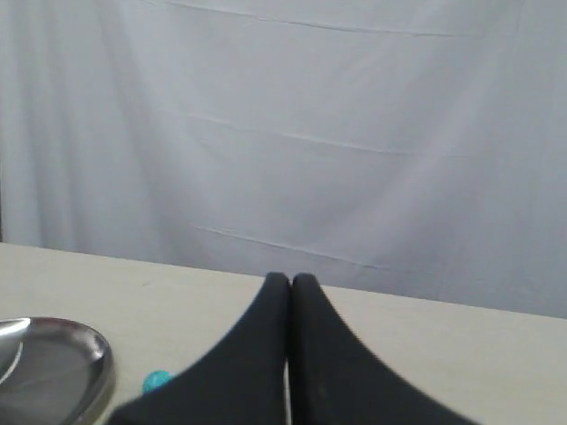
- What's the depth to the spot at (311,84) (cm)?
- 99.5 cm
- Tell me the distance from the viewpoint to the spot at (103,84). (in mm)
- 1043 mm
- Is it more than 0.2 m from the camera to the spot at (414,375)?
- Yes
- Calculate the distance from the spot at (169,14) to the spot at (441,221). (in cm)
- 77.3 cm
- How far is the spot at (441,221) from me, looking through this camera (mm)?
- 1036 mm
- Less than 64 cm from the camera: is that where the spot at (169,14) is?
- No
